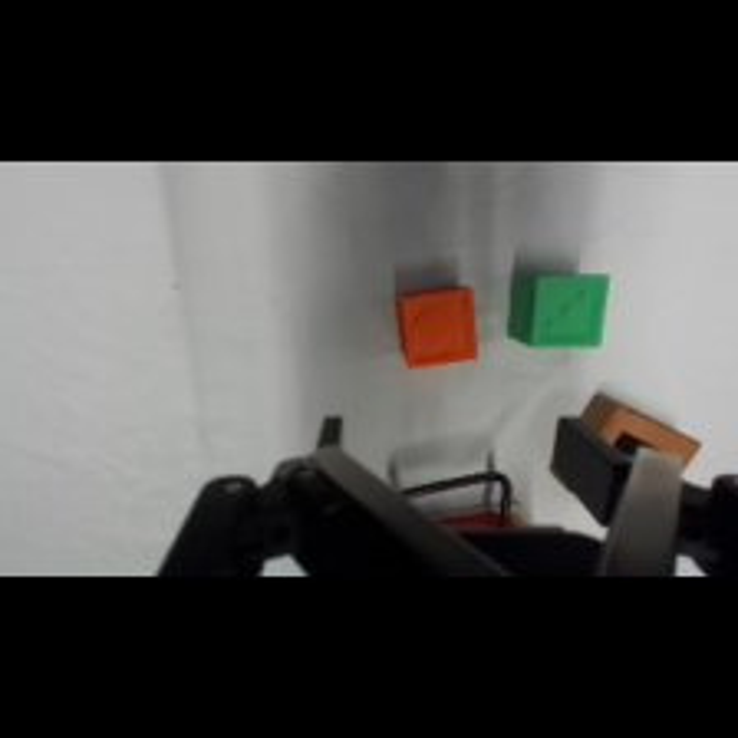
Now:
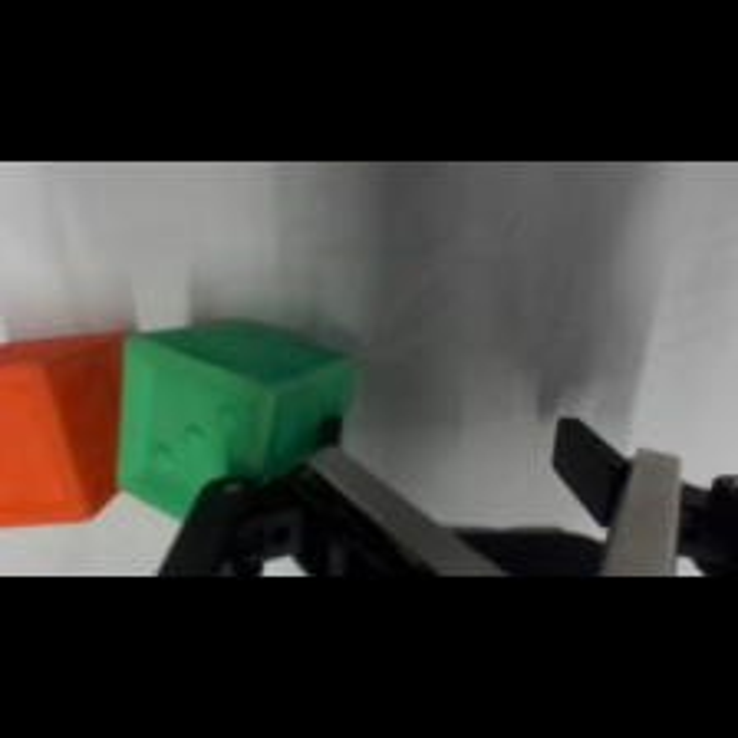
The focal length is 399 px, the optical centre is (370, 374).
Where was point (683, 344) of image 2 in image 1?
[704, 277]
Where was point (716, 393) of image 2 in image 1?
[721, 301]
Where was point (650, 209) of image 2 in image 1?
[686, 217]
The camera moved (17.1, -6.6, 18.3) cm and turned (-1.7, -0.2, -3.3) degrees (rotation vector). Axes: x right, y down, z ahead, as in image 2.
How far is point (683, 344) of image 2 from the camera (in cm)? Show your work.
Match in image 1: (704, 277)
Lens distortion: small
With the camera's turn undone = (704, 277) rotated by (1.7, 0.2, 3.3) degrees = (714, 284)
Disparity in y = 284 - 344 = -60 px
Pixels from centre = 284 - 374 = -90 px
Depth = (focal length × move down - pixels from centre × move ahead) / disparity = (399 × (-6.6) - (-90) × 18.3) / (-60) = (-2633.4 - (-1647)) / (-60) = -986.4 / (-60) = 16.4 cm
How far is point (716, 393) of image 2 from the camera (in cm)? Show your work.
Match in image 1: (721, 301)
Lens distortion: small
With the camera's turn undone = (721, 301) rotated by (1.7, 0.2, 3.3) degrees = (729, 309)
Disparity in y = 309 - 393 = -84 px
Pixels from centre = 309 - 374 = -65 px
Depth = (focal length × move down - pixels from centre × move ahead) / disparity = (399 × (-6.6) - (-65) × 18.3) / (-84) = (-2633.4 - (-1189.5)) / (-84) = -1443.9 / (-84) = 17.2 cm
